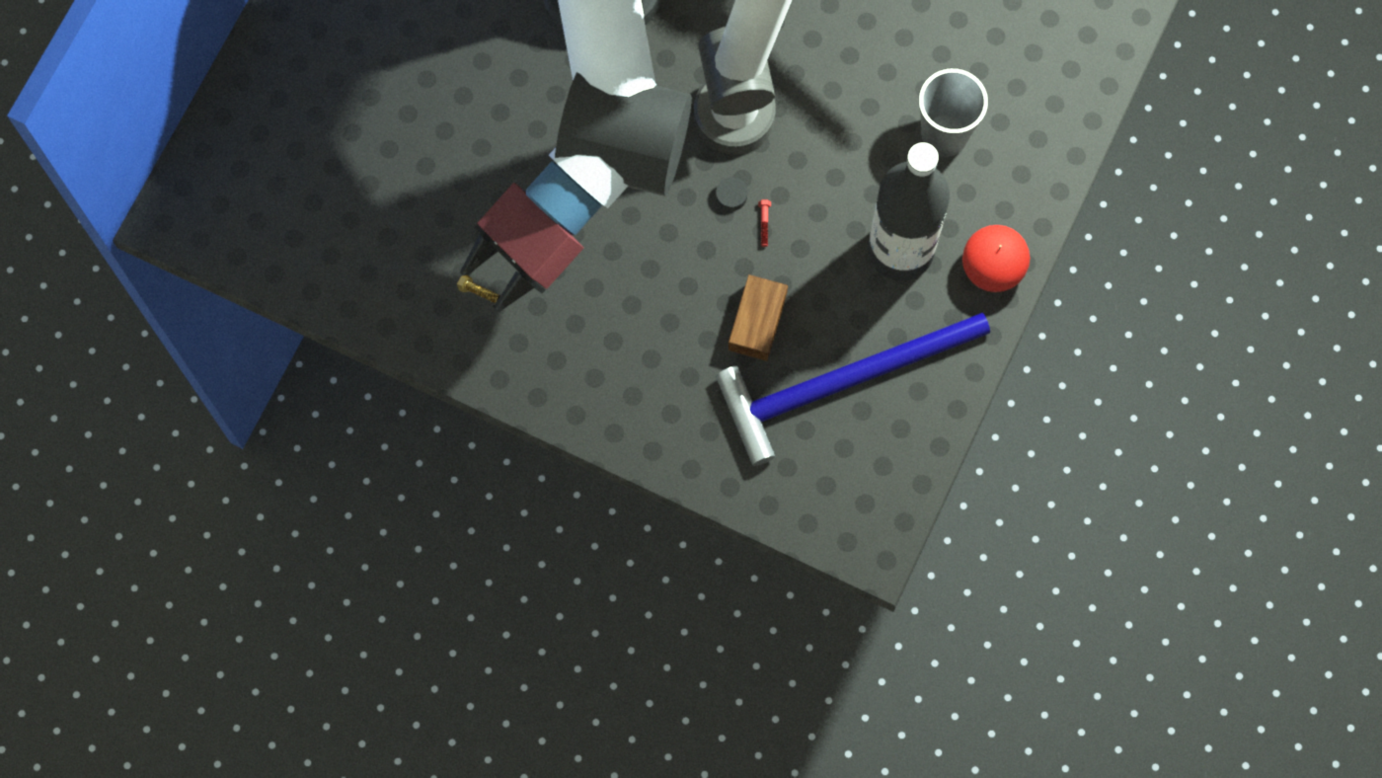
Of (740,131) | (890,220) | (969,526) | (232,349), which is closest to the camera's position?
(890,220)

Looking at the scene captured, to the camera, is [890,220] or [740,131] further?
[740,131]

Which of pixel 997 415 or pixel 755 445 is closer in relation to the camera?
pixel 755 445

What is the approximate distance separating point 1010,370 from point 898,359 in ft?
3.371

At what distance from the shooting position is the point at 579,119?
2722mm

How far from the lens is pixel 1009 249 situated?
9.686ft

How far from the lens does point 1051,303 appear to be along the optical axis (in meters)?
3.990

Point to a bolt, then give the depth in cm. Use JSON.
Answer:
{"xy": [764, 221], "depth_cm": 302.3}

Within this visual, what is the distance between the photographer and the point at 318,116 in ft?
10.064

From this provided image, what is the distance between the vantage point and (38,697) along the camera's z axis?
383.3cm

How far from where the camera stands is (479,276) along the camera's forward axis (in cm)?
301.6

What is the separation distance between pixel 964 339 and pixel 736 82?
0.388 meters

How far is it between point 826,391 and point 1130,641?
108.3 centimetres

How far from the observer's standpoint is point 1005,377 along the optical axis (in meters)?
3.959

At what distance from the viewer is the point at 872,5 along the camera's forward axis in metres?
3.103

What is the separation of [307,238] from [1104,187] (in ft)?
4.839

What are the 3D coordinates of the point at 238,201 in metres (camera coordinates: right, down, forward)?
(-0.518, -0.214, 3.040)

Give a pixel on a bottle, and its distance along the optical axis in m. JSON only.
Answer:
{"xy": [908, 216], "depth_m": 2.822}

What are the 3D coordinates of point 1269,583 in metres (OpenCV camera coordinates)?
(0.845, 0.283, 3.877)
